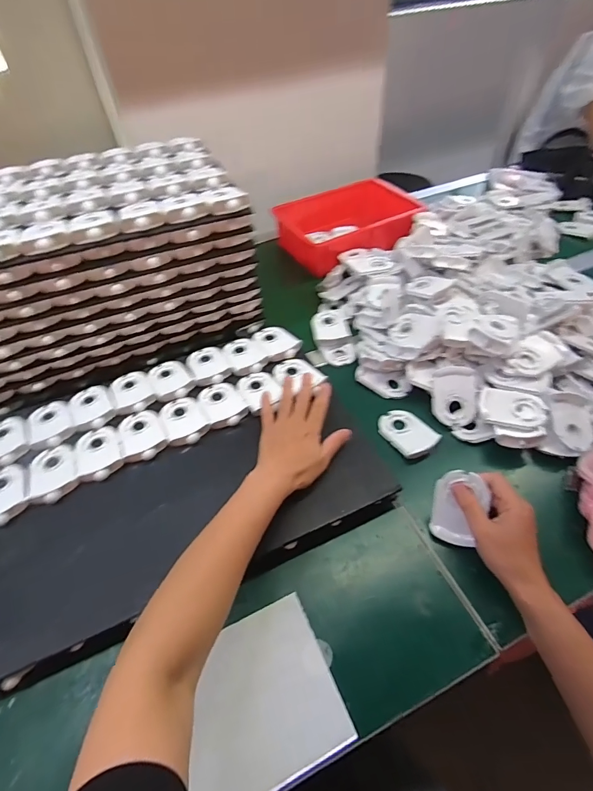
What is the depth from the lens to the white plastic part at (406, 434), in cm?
57.7
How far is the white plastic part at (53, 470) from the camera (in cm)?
52.8
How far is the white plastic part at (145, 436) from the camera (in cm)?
55.9
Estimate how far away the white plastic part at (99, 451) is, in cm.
54.5
